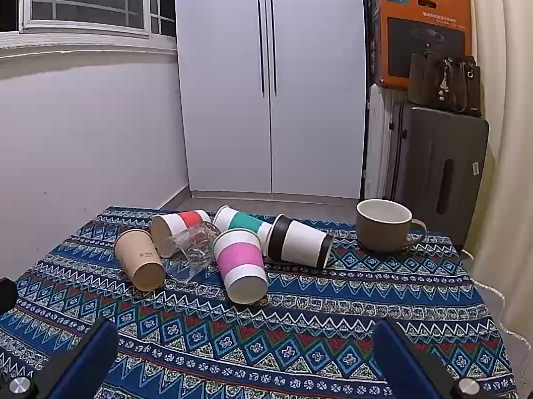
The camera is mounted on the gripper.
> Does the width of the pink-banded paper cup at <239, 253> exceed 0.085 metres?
no
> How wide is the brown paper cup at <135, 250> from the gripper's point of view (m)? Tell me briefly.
Looks like 0.055 metres.
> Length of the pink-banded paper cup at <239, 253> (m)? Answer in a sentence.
I make the pink-banded paper cup at <239, 253> about 0.111 metres.
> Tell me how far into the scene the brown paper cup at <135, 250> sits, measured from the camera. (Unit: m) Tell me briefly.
0.439 metres, roughly.
